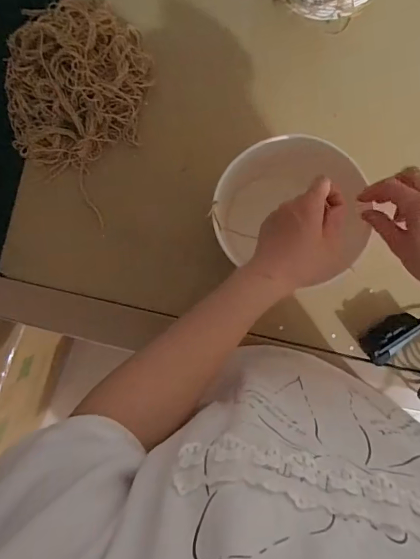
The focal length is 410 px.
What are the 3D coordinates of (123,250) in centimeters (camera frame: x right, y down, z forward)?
(-11.9, -4.2, 56.2)

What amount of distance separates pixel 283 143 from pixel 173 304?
0.259 metres

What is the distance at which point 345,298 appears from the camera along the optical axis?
1.840 feet

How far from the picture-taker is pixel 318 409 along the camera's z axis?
1.144ft

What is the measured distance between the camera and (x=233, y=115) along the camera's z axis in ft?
1.814

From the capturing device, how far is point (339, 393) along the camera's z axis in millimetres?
381

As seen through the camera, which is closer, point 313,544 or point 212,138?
point 313,544

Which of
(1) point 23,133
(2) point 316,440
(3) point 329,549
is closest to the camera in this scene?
(3) point 329,549

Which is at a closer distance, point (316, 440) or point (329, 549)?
point (329, 549)

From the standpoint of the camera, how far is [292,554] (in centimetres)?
21.0

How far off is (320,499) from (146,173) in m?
0.440

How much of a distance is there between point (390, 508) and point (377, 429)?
8.1 cm

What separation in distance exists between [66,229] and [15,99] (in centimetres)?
18.6

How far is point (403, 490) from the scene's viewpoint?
25.6 cm

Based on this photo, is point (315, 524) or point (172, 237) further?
point (172, 237)

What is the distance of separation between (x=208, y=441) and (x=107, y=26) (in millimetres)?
503

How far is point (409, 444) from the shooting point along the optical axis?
305mm

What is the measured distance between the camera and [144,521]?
0.229 m

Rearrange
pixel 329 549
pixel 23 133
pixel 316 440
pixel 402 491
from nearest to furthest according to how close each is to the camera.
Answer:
pixel 329 549 < pixel 402 491 < pixel 316 440 < pixel 23 133

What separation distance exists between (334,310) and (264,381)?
0.216 m

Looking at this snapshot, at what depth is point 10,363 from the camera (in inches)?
35.17

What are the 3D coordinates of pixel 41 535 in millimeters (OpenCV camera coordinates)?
(-85, 127, 221)

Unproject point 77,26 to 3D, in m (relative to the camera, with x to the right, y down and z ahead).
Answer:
(-0.167, -0.318, 0.483)
